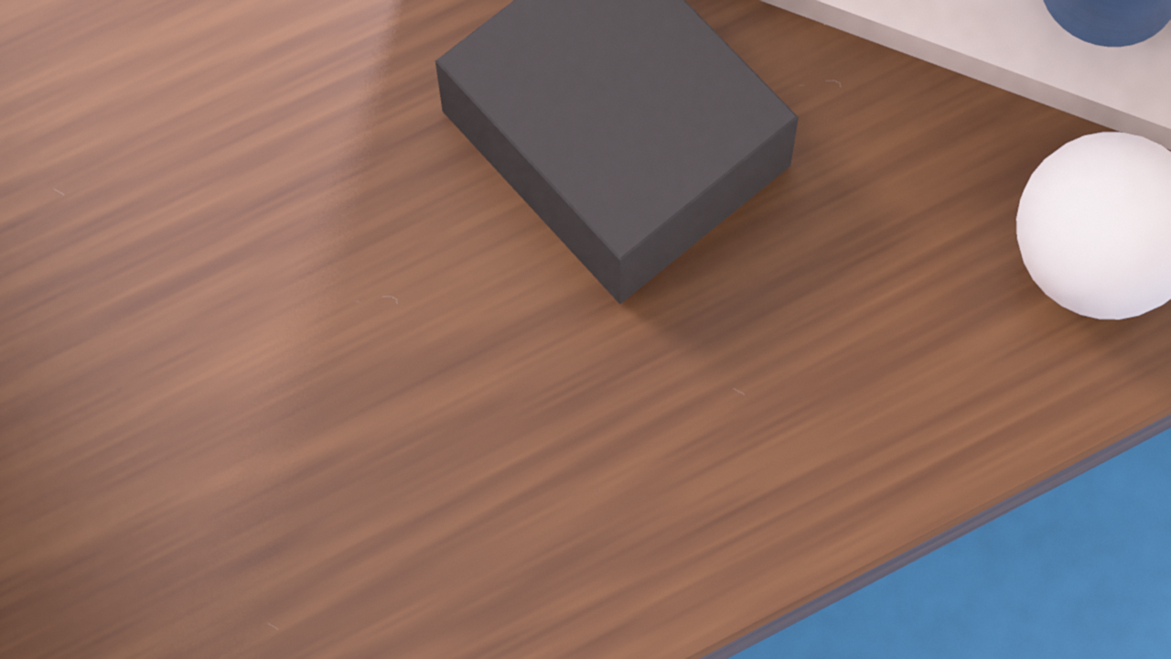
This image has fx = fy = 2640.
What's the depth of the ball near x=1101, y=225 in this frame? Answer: about 0.912 m
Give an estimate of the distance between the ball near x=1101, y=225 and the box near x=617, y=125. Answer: about 0.173 m
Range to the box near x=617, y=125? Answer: about 0.945 m
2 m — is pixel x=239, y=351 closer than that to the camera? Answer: yes
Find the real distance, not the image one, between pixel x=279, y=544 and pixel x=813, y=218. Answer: about 0.230 m
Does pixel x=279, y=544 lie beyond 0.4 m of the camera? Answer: yes
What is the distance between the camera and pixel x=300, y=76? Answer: about 1.003 m
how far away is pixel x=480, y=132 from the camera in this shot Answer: about 0.970 m
